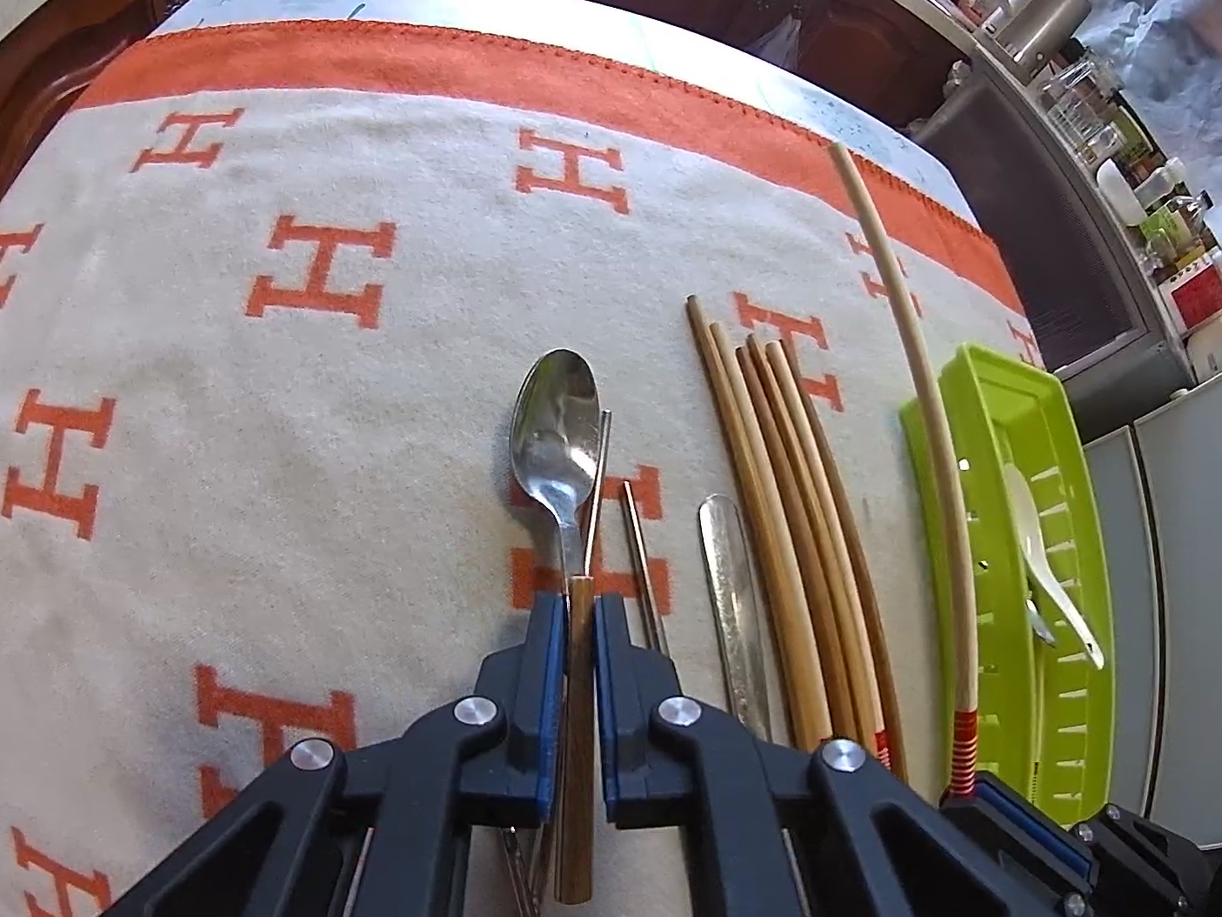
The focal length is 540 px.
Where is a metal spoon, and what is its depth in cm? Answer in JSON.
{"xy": [557, 402], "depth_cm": 14.9}
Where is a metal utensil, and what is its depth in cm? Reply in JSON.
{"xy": [722, 528], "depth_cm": 16.2}
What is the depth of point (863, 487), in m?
0.186
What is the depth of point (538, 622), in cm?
10.6
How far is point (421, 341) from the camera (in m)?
0.154
